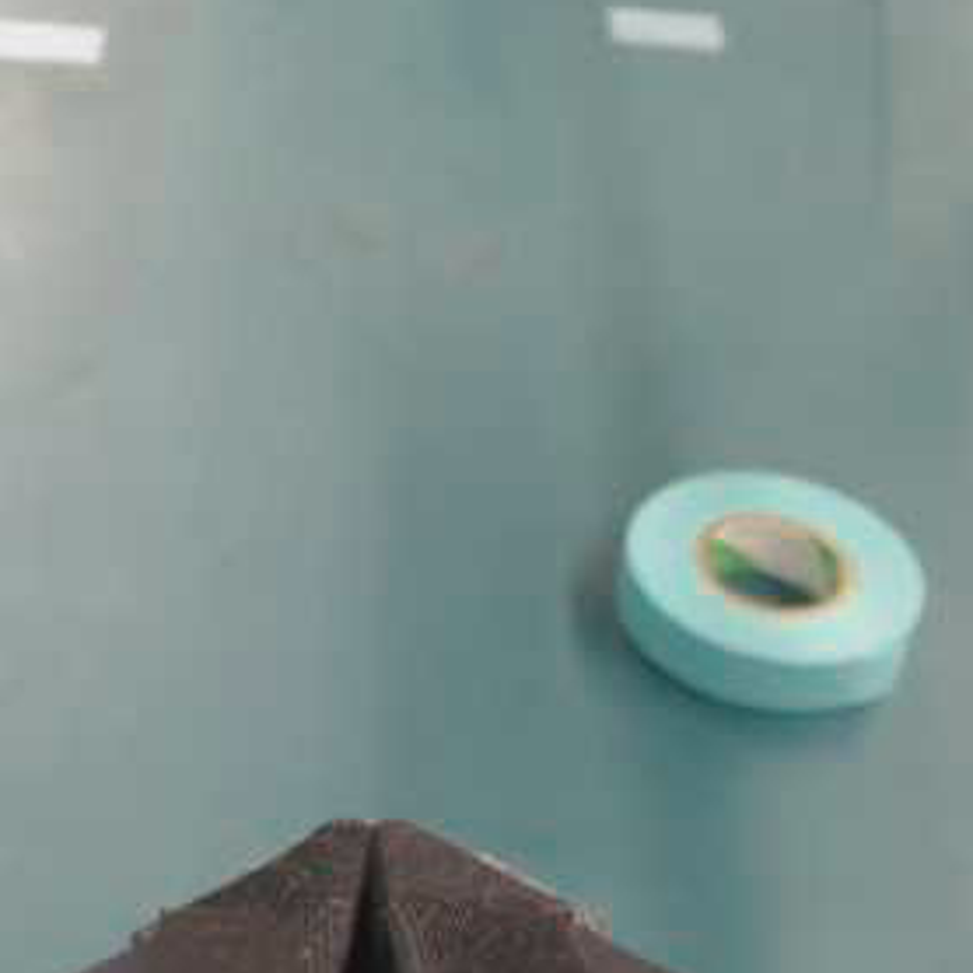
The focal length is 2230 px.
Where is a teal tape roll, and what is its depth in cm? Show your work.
Location: (771, 589)
Edge pixels: (625, 556), (913, 628)
Size in pixels = √((913 − 625)² + (628 − 556)²) = 297 px
Physical size ≈ 5.4 cm
Depth = focal length × physical size ÷ size in pixels = 2230 × 5.4 ÷ 297 = 40.5 cm
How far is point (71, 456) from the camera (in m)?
0.437
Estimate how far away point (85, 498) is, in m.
0.428
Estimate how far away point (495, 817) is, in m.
0.377
